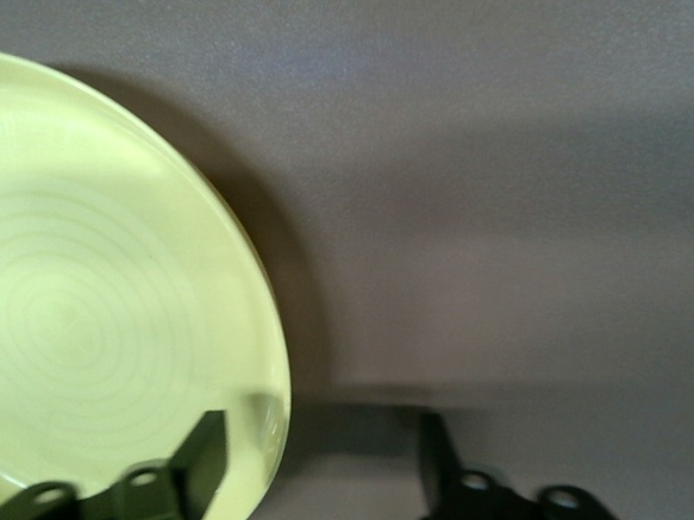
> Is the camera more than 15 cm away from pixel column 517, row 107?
no
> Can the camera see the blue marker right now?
no
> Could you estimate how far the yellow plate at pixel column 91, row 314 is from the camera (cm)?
I'd say 15.9 cm.
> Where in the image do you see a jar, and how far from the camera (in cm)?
I can't answer that: there isn't a jar in the photo.
